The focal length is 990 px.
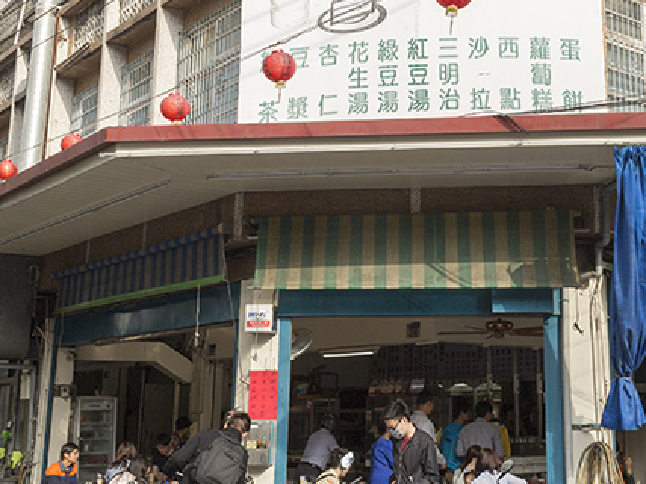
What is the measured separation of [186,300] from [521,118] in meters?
5.25

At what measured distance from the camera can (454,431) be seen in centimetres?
1296

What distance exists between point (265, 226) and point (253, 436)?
2280 mm

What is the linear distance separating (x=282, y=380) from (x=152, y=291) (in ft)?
9.37

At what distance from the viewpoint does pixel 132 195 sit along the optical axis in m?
11.8

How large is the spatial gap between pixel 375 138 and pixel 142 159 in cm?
239

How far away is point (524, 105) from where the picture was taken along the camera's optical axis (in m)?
11.8

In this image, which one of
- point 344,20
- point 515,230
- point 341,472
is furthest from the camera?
point 344,20

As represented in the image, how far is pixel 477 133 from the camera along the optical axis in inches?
362

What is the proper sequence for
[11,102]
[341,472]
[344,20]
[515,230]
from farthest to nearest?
[11,102]
[344,20]
[515,230]
[341,472]

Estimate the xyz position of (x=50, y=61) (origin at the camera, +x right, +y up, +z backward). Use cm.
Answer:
(-529, 355, -1976)

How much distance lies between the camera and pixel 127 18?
687 inches

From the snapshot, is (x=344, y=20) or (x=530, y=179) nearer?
(x=530, y=179)

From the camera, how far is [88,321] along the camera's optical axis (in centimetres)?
1505

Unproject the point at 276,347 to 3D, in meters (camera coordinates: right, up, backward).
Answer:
(-0.49, -1.14, -10.94)

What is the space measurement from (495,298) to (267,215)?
2.71 m

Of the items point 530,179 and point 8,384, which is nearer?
point 530,179

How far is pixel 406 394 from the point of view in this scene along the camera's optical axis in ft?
50.5

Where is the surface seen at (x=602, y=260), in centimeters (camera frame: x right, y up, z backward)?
(311, -22, -1073)

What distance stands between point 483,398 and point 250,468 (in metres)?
5.40

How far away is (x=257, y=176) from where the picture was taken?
10721mm

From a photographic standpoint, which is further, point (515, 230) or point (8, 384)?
point (8, 384)

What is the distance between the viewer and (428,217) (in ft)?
35.7
